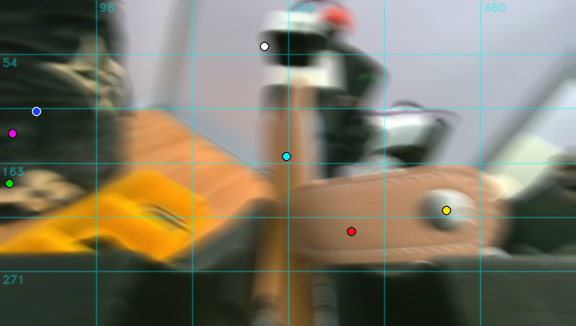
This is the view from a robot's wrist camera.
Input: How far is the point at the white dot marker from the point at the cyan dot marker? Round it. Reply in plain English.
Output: 86 cm
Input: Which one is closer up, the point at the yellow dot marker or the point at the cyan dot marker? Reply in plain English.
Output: The nearer one is the point at the yellow dot marker.
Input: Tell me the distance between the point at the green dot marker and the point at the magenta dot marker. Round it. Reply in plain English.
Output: Straight line: 9 cm.
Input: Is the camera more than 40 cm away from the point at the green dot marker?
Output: yes
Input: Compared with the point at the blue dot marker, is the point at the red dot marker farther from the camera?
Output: no
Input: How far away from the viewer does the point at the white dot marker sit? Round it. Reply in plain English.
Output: It's roughly 90 cm from the lens.
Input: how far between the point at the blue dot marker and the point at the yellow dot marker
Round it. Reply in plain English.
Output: About 61 cm, straight-line.
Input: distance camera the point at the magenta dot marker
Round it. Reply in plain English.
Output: Depth: 45 cm.
